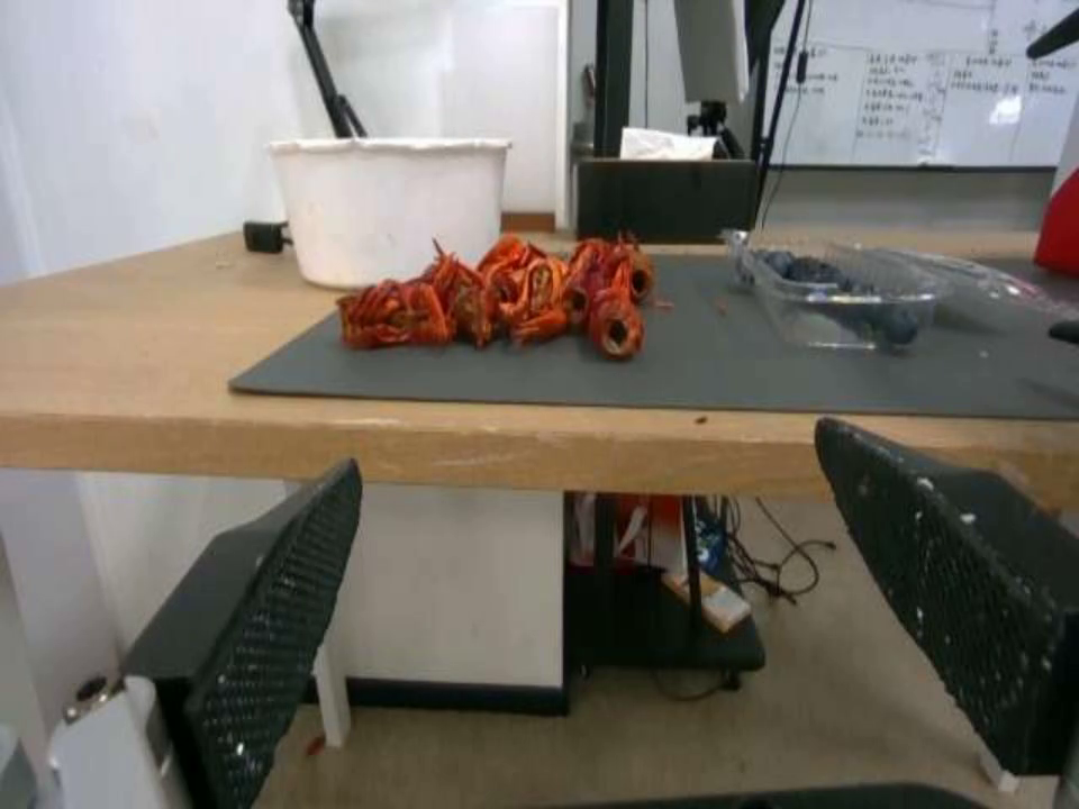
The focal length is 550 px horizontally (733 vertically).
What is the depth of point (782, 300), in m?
0.328
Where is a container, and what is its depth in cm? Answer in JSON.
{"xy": [369, 200], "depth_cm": 44.0}
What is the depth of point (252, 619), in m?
0.081
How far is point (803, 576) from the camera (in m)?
1.511
